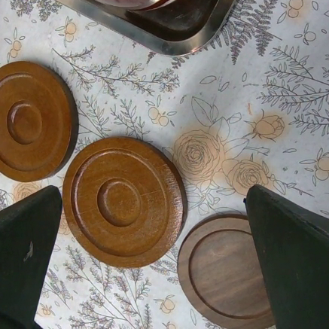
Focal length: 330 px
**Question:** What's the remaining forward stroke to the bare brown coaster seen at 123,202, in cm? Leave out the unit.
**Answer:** 6.0

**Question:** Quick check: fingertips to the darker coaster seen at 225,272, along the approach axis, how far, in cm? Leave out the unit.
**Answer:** 0.6

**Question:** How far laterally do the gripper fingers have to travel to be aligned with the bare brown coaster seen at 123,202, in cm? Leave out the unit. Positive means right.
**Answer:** -2.6

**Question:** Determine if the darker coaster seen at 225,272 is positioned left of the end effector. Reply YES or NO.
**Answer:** NO

